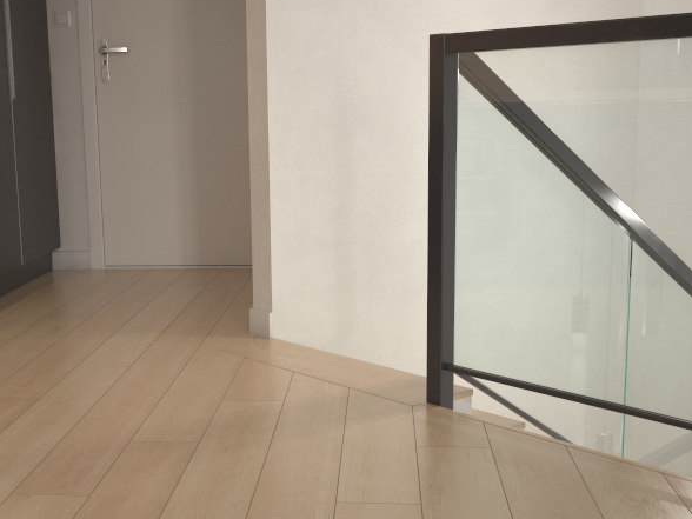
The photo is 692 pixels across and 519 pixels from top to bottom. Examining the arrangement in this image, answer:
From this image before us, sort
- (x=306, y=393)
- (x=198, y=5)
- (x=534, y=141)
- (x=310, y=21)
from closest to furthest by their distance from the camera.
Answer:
1. (x=534, y=141)
2. (x=306, y=393)
3. (x=310, y=21)
4. (x=198, y=5)

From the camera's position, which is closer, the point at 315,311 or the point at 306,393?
the point at 306,393

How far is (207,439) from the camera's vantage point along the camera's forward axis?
103 inches

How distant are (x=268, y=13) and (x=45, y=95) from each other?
77.5 inches

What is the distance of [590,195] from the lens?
2521 mm

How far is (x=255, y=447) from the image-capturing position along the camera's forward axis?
2.56 meters

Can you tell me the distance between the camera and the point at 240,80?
5.19 m

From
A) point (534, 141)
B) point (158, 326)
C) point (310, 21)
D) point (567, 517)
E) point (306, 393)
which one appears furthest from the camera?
point (158, 326)

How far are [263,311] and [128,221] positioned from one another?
1.80m

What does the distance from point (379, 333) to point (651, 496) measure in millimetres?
1935

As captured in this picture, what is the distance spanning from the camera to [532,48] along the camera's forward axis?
260cm

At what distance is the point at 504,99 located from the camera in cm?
267

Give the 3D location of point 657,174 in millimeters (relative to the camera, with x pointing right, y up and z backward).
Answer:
(682, 185, -2390)

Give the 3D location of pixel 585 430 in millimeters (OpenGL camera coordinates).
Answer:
(770, -553, -3446)

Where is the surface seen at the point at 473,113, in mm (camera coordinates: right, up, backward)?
(325, 374, -2747)

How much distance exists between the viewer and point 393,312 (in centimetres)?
416

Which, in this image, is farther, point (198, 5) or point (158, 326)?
point (198, 5)

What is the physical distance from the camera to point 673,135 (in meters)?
2.35

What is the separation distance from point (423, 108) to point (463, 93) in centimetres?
140

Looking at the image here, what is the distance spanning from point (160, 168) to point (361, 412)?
2755mm

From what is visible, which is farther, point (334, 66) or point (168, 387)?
point (334, 66)

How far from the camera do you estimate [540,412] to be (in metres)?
3.27

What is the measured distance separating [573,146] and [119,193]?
3.24 metres
